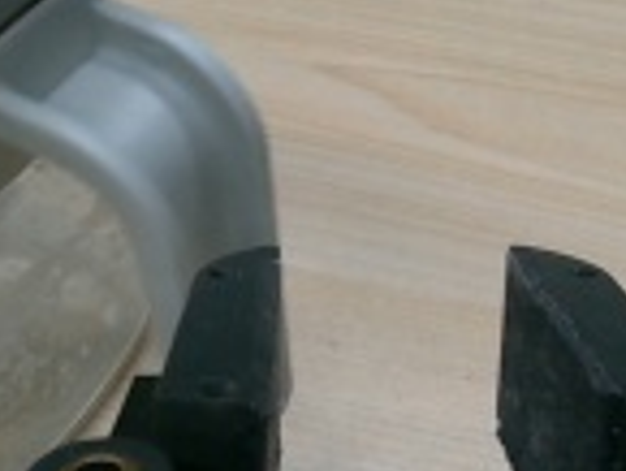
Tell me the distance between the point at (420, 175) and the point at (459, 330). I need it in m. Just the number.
0.047

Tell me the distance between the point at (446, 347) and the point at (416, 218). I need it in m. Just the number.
0.037

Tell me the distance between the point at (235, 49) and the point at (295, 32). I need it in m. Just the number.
0.019

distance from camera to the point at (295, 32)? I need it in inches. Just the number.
10.5

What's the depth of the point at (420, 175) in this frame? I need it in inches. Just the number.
9.1

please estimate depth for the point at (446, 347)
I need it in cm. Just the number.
19.7

